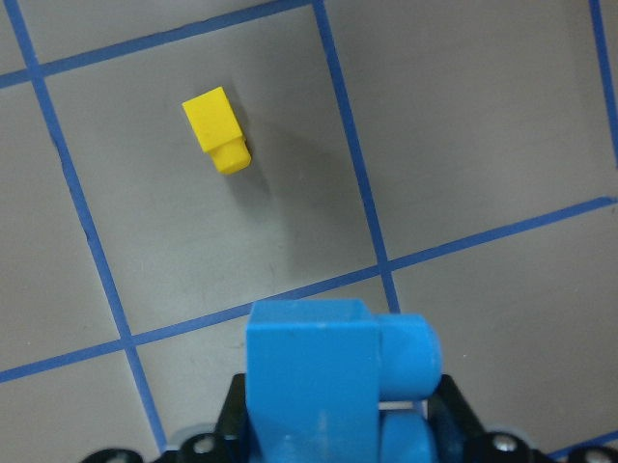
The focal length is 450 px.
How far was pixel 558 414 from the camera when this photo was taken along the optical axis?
44.8cm

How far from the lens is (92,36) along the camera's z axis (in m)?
0.364

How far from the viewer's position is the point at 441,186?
1.333 ft

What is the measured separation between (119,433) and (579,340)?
0.448m

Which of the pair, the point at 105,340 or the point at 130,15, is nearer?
the point at 130,15

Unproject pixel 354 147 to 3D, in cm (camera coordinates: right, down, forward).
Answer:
(3.8, -7.6, 39.5)

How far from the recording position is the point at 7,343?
0.391 meters

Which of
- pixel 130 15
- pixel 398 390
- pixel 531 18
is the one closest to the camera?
pixel 398 390

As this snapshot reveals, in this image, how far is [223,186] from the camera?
0.390 m

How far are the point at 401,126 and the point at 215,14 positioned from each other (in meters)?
0.182

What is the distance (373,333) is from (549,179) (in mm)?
361

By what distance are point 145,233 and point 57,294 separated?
0.306 ft

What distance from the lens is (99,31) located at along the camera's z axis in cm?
36.4

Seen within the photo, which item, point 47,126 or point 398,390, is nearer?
point 398,390

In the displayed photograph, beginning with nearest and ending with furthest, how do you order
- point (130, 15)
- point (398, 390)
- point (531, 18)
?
point (398, 390) → point (130, 15) → point (531, 18)

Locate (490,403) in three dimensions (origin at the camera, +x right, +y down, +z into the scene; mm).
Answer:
(175, 168, 440)

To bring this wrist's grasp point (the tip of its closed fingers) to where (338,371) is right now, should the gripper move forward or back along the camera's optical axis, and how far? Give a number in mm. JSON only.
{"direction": "back", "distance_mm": 34}

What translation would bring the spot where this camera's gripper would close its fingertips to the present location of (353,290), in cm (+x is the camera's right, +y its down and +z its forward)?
(2.7, -0.4, 25.2)

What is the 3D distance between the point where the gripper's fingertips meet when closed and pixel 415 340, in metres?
0.041

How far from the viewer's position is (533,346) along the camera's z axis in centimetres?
43.6

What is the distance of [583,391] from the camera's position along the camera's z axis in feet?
1.467

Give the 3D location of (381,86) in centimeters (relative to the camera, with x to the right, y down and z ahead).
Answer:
(6.1, -12.8, 39.0)

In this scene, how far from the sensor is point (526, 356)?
17.18 inches

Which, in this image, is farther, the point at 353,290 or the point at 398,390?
the point at 353,290

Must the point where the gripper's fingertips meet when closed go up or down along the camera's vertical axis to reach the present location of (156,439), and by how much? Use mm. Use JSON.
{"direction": "down", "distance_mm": 134}

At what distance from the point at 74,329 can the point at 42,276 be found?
0.054 m

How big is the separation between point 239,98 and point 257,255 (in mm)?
136
